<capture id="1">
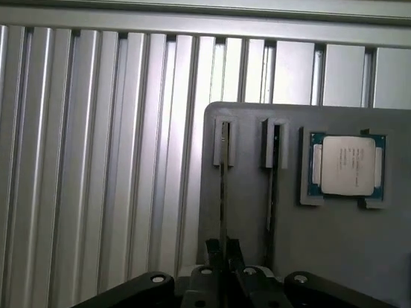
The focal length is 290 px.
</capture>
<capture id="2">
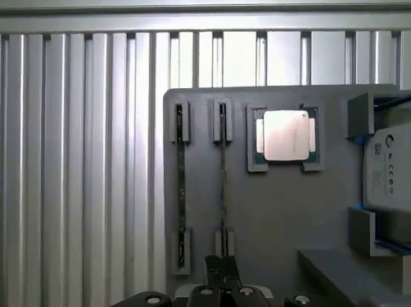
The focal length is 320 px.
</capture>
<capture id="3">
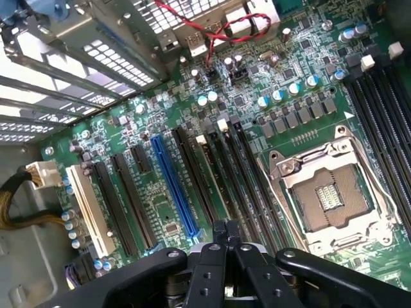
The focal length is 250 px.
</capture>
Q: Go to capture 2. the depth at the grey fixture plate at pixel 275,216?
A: approximately 281 mm
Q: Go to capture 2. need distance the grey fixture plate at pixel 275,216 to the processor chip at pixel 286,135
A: approximately 70 mm
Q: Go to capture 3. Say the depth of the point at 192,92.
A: approximately 219 mm
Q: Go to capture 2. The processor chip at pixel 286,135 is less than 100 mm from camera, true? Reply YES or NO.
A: NO
